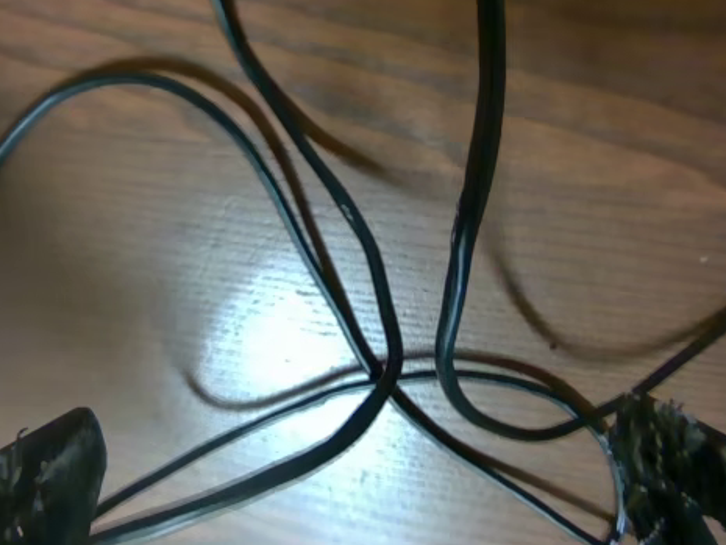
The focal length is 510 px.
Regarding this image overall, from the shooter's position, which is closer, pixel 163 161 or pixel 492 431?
pixel 163 161

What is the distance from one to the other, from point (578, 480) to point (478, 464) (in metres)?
0.042

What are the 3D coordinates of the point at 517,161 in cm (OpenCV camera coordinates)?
(5.3, -3.8, 17.4)

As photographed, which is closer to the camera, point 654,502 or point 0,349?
point 654,502

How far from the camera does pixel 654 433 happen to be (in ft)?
0.257

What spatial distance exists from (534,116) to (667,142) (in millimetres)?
44

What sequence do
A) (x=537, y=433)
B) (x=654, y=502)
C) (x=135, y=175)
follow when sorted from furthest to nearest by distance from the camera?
1. (x=537, y=433)
2. (x=135, y=175)
3. (x=654, y=502)

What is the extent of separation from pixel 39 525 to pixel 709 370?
0.711 ft

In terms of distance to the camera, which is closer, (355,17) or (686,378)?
(355,17)

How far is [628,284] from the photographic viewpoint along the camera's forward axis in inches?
7.33

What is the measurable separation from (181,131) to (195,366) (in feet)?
0.310

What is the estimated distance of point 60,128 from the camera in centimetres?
18.0

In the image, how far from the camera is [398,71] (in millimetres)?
167

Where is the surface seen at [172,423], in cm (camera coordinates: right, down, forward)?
(-8.4, 6.6, 21.9)

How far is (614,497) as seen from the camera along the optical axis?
0.088 m

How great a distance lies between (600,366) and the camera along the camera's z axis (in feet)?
0.647

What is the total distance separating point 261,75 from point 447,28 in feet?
0.206

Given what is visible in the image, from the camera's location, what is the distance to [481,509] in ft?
0.732

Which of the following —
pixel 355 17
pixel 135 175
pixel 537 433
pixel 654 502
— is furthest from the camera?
pixel 537 433

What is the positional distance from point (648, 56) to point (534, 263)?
0.074 metres

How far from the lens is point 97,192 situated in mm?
187

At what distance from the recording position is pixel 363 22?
0.163 metres

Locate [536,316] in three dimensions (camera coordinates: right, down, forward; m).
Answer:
(0.065, 0.016, 0.192)
